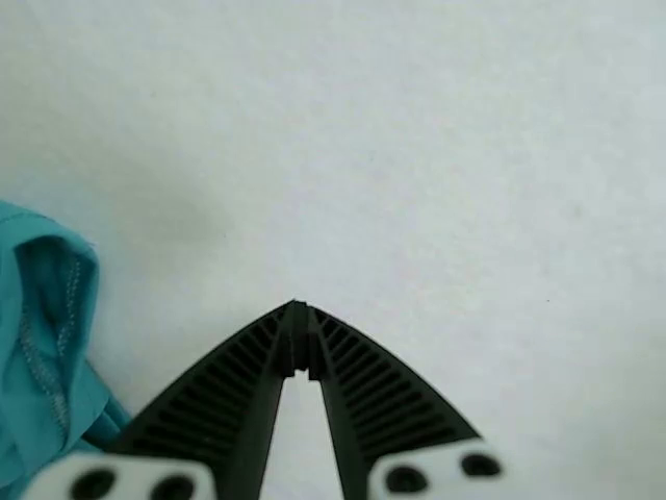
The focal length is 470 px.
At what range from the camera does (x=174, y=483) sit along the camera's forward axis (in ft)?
0.24

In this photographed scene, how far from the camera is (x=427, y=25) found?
0.14 m

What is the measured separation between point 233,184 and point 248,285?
0.04m

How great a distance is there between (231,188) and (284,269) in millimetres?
34

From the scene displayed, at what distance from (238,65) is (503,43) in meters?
0.08

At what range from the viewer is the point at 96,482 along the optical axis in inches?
2.82

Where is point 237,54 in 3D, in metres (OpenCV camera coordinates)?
(-0.028, -0.058, 0.141)

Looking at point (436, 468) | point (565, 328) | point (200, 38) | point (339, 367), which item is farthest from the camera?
point (565, 328)

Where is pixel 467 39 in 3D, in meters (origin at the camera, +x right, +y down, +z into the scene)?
(0.040, -0.062, 0.139)

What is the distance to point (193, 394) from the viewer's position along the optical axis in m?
0.09

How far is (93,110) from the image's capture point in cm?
14.7

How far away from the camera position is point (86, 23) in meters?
0.14

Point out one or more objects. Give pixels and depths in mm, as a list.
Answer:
- teal shirt [42,344]: 155 mm

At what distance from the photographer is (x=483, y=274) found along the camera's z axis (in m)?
0.17

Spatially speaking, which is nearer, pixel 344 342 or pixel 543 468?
pixel 344 342

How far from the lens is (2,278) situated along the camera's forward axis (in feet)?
0.41
